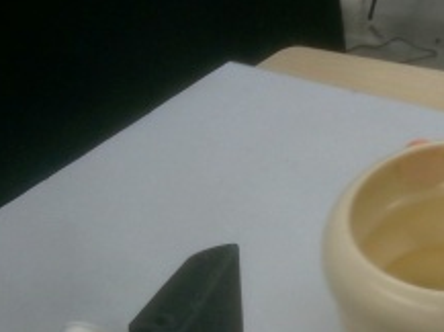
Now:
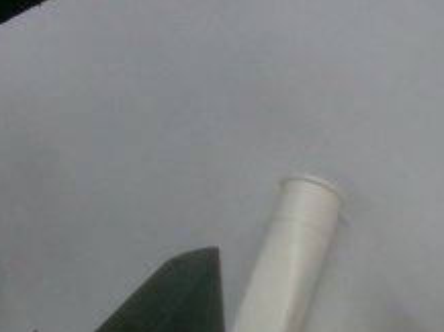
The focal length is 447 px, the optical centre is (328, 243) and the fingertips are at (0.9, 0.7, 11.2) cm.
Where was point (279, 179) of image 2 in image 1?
[61, 327]
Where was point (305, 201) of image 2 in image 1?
out of view
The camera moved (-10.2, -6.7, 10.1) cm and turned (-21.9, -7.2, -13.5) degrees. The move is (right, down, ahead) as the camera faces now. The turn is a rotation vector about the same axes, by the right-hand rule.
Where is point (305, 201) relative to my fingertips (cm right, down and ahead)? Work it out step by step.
Match in image 1: out of view, so can't triangulate
Estimated depth ≈ 16.4 cm
Right of the camera = (x − centre x) × depth ÷ focal length = (305 − 328) × 16.4 ÷ 447 = -0.8 cm
Down from the camera = (y − centre y) × depth ÷ focal length = (201 − 243) × 16.4 ÷ 447 = -1.5 cm
Offset = (right, down, depth) − fingertips = (-0.8, -1.5, 16.4) − (0.9, 0.7, 11.2) = (-1.7, -2.2, 5.2) cm
Between the fingers? no
